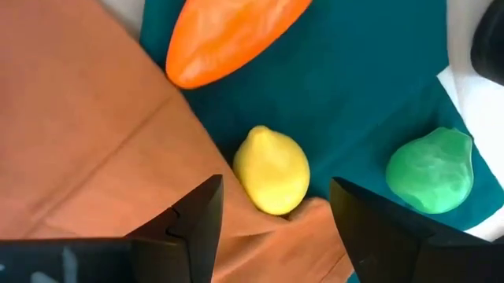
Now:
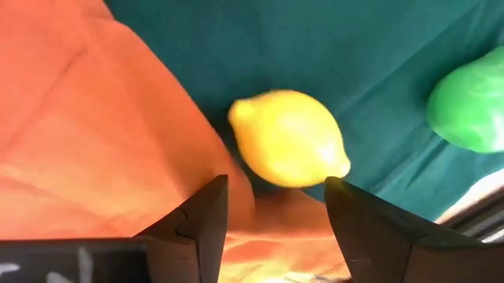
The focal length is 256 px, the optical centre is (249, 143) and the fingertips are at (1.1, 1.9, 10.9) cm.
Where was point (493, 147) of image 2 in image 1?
[435, 209]
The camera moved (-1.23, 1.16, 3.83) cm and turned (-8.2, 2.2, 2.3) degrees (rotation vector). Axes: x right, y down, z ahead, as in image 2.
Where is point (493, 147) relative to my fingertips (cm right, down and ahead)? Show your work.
Same point in image 1: (435, 209)
Lens distortion: small
Corrected for the turn = (435, 209) rotated by (8.2, -2.2, -2.3) degrees = (418, 163)
Shift in x = 418 − 493 = -75 px
Pixels from centre = 418 − 249 = 169 px
Depth = (focal length × move right − pixels from centre × move ahead) / shift = (256 × (-1.23) − 169 × 3.83) / (-75) = (-314.88 − 647.27) / (-75) = -962.15 / (-75) = 12.8 cm
Right of the camera ≈ 12.4 cm
Down from the camera ≈ 0.2 cm
Offset = (right, down, depth) − fingertips = (12.4, 0.2, 12.8) − (1.1, 1.9, 10.9) = (11.3, -1.7, 1.9) cm
Between the fingers? no
